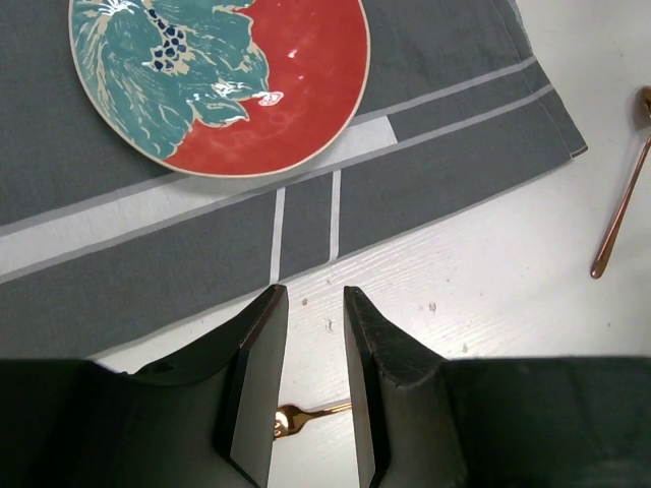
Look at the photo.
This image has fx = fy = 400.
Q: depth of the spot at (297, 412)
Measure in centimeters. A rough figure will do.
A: 31 cm.
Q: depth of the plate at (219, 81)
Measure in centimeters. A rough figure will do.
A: 30 cm.
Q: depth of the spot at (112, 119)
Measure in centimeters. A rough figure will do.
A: 27 cm.
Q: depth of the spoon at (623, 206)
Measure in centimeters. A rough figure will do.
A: 38 cm.
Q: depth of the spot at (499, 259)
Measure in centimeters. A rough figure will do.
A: 35 cm.
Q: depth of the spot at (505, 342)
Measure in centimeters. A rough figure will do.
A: 35 cm.
